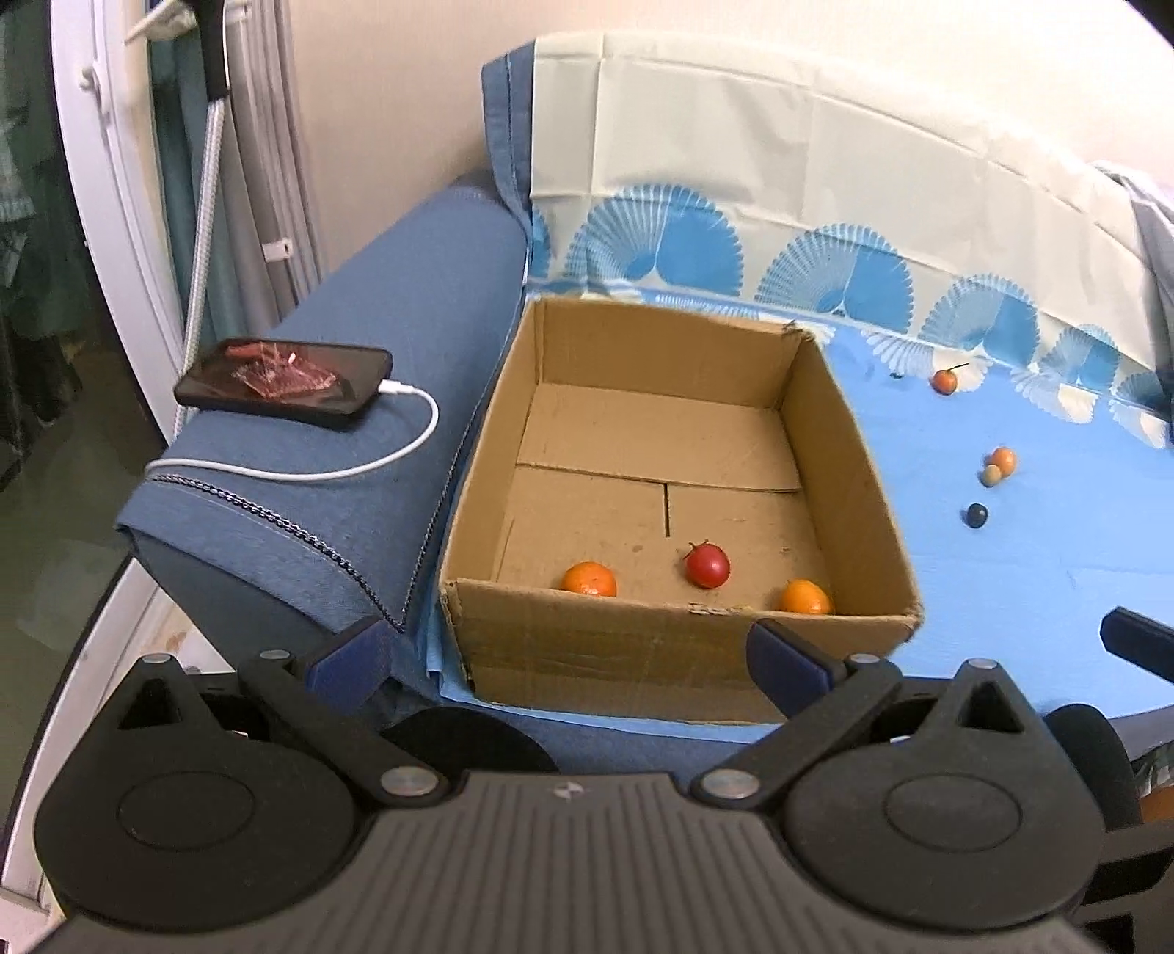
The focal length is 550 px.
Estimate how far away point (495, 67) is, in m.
0.59
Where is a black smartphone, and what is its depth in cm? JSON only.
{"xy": [285, 382], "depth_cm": 32.7}
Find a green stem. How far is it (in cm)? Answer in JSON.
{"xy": [700, 547], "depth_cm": 39.8}
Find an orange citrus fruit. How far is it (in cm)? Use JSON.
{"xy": [588, 578], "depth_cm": 36.5}
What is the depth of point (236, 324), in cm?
74.9
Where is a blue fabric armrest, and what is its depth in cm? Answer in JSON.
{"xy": [351, 529], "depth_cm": 30.1}
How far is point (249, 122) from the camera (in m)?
0.55
